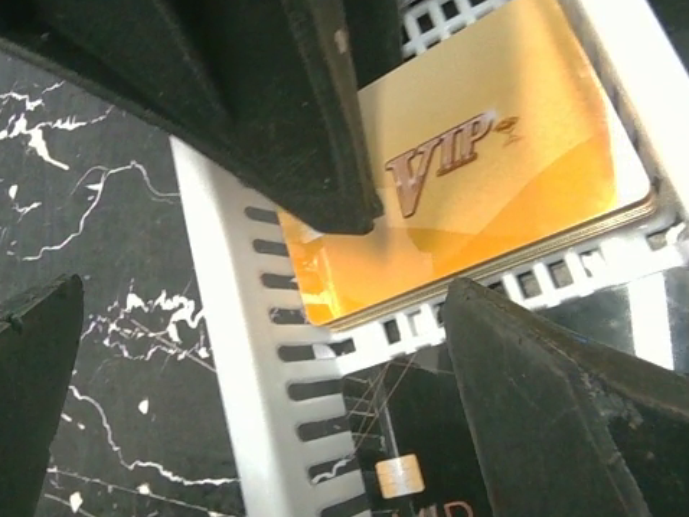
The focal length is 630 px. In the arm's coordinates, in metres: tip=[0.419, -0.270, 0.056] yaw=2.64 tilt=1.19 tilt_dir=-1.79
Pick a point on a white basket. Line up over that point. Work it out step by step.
White basket: pixel (280, 354)
Where the gripper would land: (261, 291)
Offset right in the picture ≈ 0.002 m
Offset up in the picture ≈ -0.015 m
Picture right, in the arm's axes = (cos(yaw), sin(yaw)) = (cos(2.64), sin(2.64)) = (-0.877, 0.481)
Picture up, in the arm's axes = (-sin(yaw), cos(yaw)) = (-0.481, -0.877)
Move = offset right × picture right + offset up × picture up = 0.002 × (-0.877, 0.481) + (-0.015) × (-0.481, -0.877) = (0.005, 0.014) m
New position = tip + move = (0.419, -0.270) + (0.005, 0.014) = (0.424, -0.256) m
Length of the move = √(0.005² + 0.014²) = 0.015 m
Already lined up (within 0.02 m)? 0.015 < 0.02, so yes
